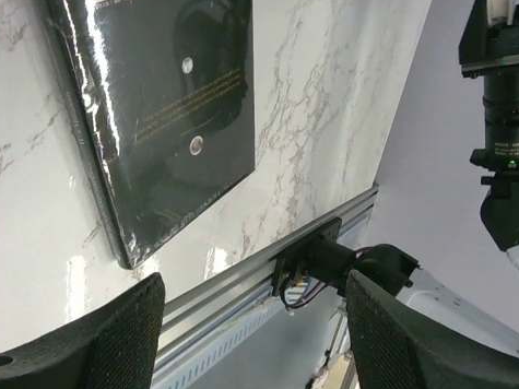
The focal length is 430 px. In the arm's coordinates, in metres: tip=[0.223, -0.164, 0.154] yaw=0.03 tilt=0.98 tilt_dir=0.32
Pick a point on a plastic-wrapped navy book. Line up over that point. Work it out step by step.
Plastic-wrapped navy book: at (149, 32)
Going straight down, the gripper lands at: (15, 156)
Offset right in the image: about 0.082 m
Offset up in the image: about 0.048 m
Image right, in the arm's axes = (cos(yaw), sin(yaw)) = (cos(0.03), sin(0.03)) = (1.000, 0.030)
Image up, in the arm's axes = (-sin(yaw), cos(yaw)) = (-0.030, 1.000)
Move = offset right * image right + offset up * image up = 0.082 * (1.000, 0.030) + 0.048 * (-0.030, 1.000) = (0.081, 0.050) m
Target = tip + move = (0.223, -0.164) + (0.081, 0.050) = (0.304, -0.114) m
Length of the move = sqrt(0.081^2 + 0.050^2) = 0.095 m
Lined up before the move (within 0.02 m)? 0.095 >= 0.02, so no
